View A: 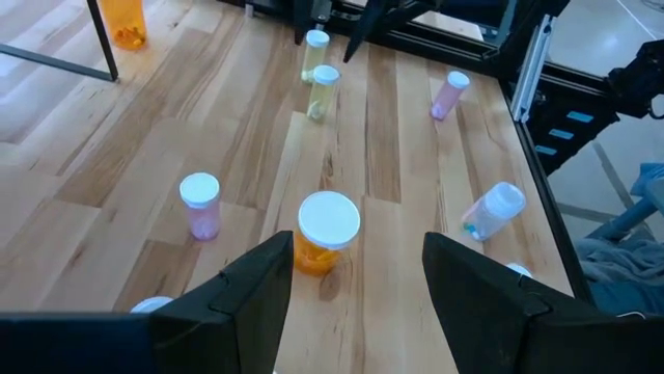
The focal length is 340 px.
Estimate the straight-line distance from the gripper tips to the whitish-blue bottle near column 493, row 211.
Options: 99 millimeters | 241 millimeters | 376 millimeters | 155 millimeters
241 millimeters

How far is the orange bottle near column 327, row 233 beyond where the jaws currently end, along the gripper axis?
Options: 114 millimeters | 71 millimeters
114 millimeters

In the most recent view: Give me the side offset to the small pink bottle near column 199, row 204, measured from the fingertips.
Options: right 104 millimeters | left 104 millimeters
left 104 millimeters

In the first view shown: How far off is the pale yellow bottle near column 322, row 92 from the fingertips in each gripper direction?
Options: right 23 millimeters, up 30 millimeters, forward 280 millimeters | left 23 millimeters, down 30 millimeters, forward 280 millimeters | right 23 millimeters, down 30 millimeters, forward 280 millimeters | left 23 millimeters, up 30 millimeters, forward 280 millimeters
left 23 millimeters, up 30 millimeters, forward 280 millimeters

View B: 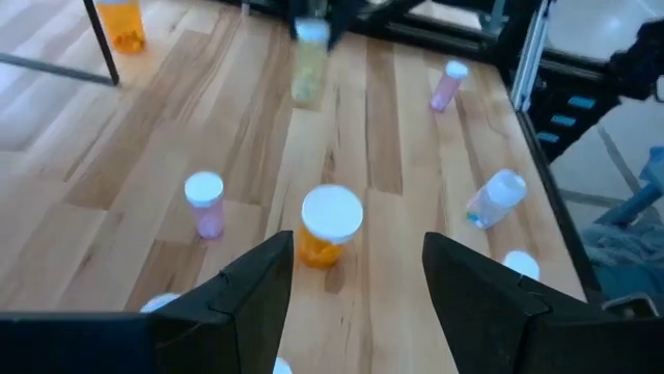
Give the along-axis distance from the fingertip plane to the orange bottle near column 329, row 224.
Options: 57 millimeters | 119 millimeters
119 millimeters

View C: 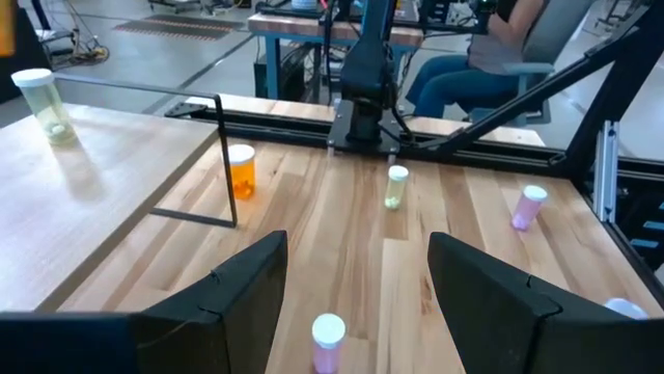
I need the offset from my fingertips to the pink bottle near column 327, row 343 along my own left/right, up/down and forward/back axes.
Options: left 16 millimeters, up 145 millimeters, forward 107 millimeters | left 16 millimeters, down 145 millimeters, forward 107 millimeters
left 16 millimeters, down 145 millimeters, forward 107 millimeters

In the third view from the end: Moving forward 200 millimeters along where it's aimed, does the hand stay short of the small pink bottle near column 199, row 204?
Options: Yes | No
No

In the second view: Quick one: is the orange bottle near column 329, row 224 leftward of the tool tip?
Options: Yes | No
Yes

